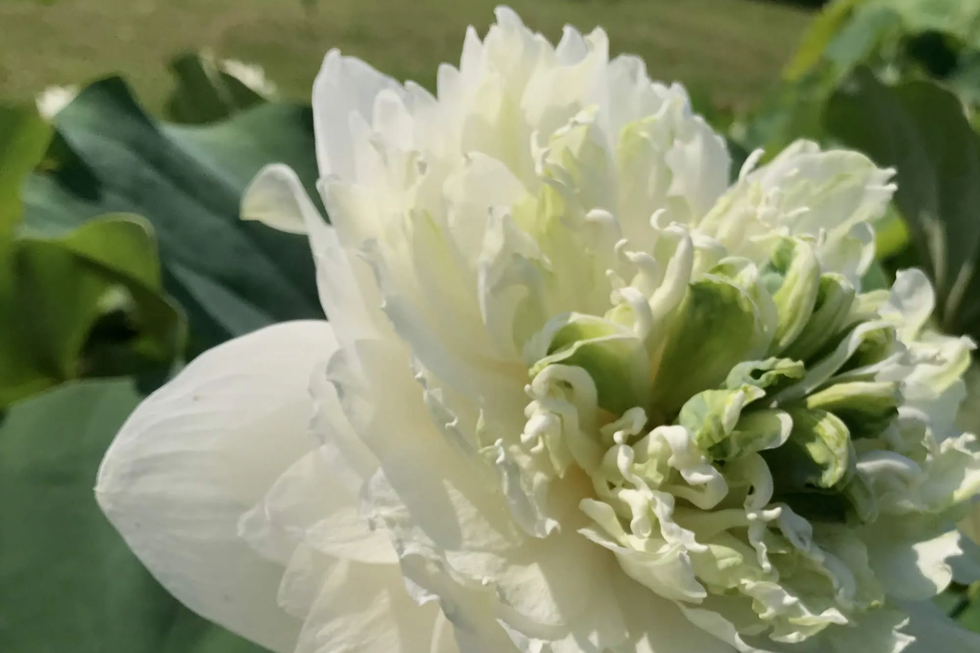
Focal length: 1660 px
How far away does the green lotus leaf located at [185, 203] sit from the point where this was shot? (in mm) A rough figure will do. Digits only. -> 501
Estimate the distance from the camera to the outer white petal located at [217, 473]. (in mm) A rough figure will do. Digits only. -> 342
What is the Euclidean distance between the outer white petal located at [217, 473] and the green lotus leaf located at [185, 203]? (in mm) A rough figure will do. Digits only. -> 186
